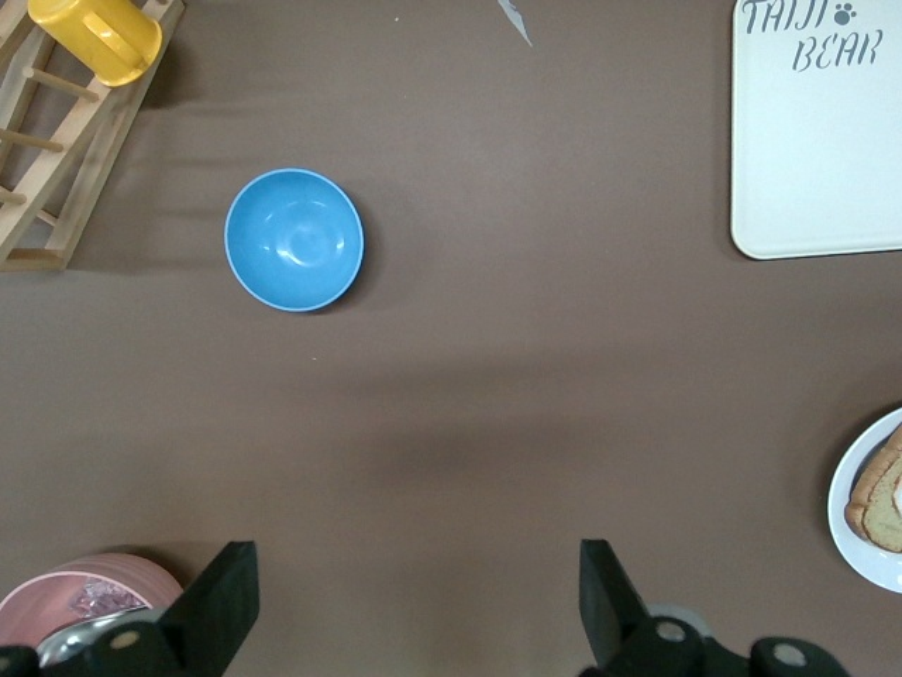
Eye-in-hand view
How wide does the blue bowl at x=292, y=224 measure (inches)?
5.3

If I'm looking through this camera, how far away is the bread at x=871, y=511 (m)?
0.564

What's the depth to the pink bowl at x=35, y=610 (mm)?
598

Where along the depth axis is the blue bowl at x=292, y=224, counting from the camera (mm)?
554

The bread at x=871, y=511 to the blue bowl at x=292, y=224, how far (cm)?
66.8

